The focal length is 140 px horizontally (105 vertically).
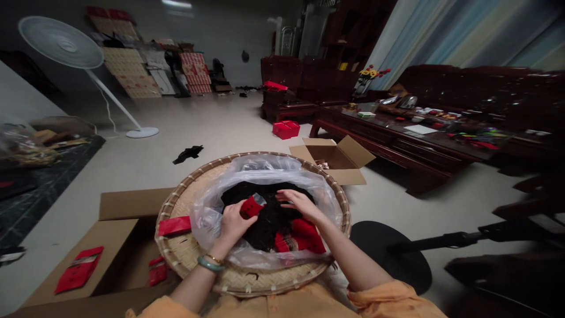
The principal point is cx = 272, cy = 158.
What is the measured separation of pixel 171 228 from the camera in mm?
438

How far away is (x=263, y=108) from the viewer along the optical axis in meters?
2.301

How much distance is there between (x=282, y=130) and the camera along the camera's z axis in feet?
5.831

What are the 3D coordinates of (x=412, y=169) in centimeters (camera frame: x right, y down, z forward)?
(116.7, 12.2, 114.9)

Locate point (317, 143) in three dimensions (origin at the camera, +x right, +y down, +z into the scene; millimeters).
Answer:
(423, -197, 1312)

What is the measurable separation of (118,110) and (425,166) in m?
3.130

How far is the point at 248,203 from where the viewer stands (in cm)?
40.8

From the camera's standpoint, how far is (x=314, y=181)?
0.542 m

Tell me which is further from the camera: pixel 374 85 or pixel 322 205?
pixel 374 85

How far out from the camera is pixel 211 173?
716 millimetres

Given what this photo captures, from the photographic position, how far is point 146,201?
24.22 inches

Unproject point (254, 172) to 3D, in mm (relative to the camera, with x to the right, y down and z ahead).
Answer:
(-67, 67, 493)

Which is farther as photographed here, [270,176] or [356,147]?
[356,147]

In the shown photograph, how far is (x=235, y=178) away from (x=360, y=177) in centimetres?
87.5

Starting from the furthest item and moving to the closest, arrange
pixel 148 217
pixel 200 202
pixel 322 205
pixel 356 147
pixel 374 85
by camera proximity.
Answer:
pixel 374 85, pixel 356 147, pixel 148 217, pixel 322 205, pixel 200 202

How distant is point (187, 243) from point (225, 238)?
21.2cm

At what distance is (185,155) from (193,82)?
14.254ft

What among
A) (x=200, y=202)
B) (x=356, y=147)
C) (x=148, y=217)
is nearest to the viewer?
(x=200, y=202)

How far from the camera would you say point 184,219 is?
475 millimetres

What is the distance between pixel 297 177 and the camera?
1.700 ft

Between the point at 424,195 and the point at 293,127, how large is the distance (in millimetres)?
1549

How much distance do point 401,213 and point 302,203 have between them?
1.540 m

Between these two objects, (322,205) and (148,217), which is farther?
(148,217)
